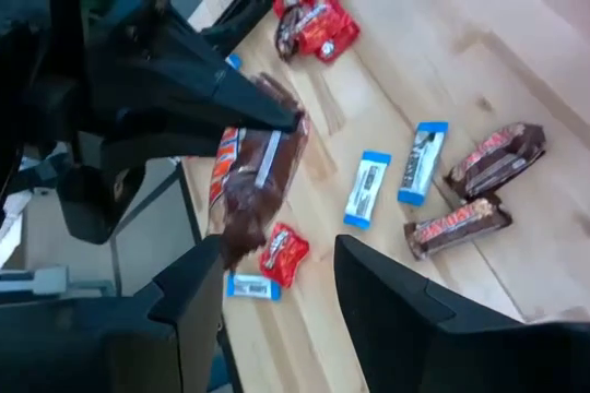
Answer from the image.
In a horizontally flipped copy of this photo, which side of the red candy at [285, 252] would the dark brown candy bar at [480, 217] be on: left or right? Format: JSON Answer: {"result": "left"}
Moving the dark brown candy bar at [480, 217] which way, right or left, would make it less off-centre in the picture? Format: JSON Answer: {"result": "left"}
